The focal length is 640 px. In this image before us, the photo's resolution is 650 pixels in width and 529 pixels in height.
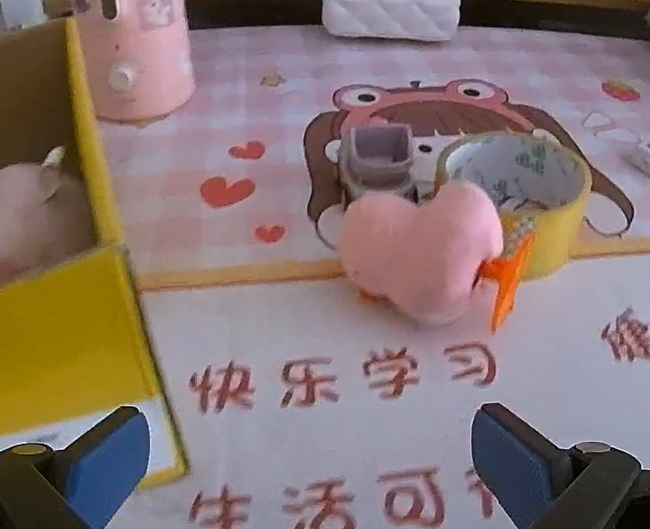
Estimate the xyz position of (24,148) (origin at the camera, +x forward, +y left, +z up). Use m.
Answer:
(0.334, 0.173, 0.067)

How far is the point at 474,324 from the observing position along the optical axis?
0.989ft

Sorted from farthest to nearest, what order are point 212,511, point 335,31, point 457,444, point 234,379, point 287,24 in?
1. point 287,24
2. point 335,31
3. point 234,379
4. point 457,444
5. point 212,511

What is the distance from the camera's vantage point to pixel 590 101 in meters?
0.489

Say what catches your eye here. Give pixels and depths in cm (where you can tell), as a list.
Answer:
- printed pink mat [396, 357]: 28.7 cm
- glossy yellow tape roll [524, 194]
- spiky orange plastic clip [511, 280]: 27.6 cm

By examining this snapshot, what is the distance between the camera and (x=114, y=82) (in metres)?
0.428

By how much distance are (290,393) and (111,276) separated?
12.6cm

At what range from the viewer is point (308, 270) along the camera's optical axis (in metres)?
0.330

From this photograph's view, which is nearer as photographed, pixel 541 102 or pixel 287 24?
pixel 541 102

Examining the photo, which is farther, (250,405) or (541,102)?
(541,102)

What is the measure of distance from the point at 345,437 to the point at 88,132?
0.155 metres

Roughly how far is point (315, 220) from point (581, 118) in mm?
249

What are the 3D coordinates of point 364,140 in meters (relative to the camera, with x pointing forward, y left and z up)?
(0.356, -0.022, 0.070)

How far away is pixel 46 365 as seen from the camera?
17.4cm

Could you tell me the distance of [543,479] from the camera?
10.0 cm

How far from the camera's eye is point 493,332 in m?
0.297

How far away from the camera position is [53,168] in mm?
235

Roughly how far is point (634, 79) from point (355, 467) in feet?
1.560
